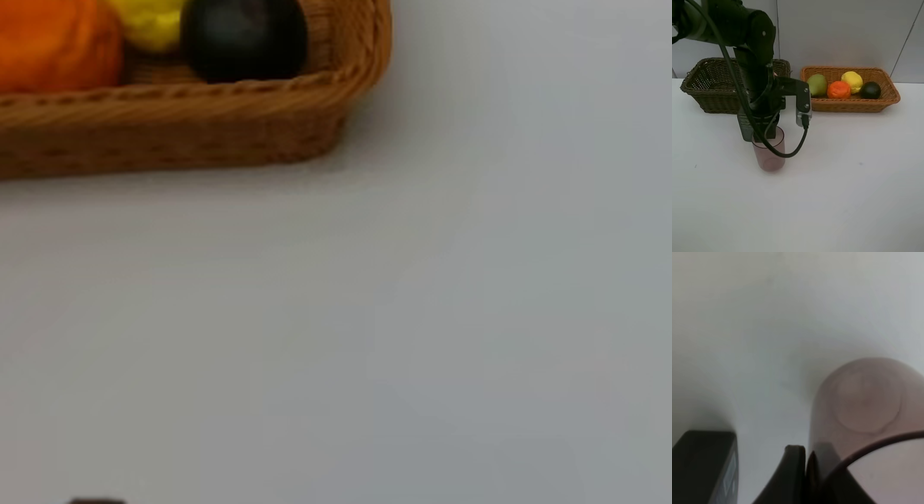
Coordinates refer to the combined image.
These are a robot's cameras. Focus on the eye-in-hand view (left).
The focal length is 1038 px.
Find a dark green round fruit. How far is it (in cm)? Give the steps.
Pixel: (243, 23)
Opposite edges: (181, 28), (304, 19)
Size in pixels = √((304 − 181)² + (28 − 19)²) = 123 px
Physical size ≈ 6.1 cm
Depth = focal length × physical size ÷ size in pixels = 1038 × 6.1 ÷ 123 = 51.5 cm
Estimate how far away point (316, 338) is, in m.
0.457
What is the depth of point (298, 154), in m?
0.527
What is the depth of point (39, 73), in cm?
50.7
